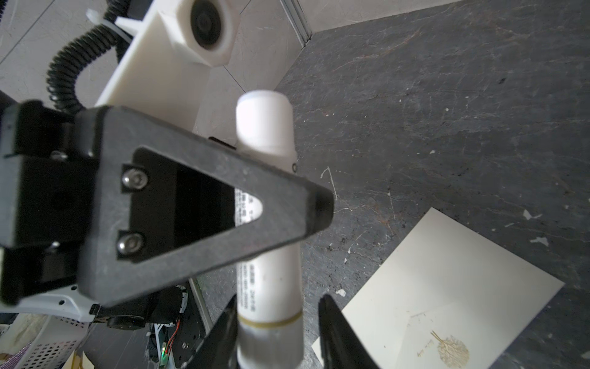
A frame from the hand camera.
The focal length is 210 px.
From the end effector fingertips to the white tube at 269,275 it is 33 millimeters.
